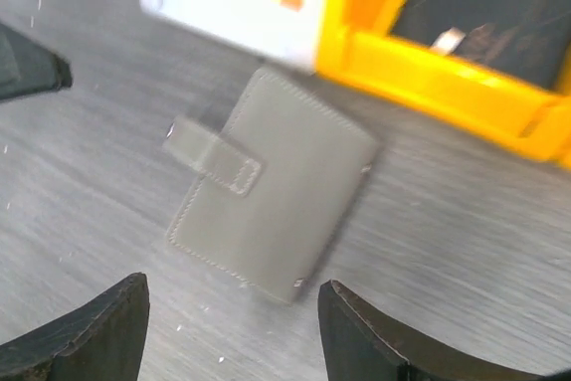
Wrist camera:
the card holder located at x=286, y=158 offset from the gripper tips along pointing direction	9.2 centimetres.
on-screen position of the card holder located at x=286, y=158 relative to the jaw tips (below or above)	Above.
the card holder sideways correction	Right: 2.6 centimetres.
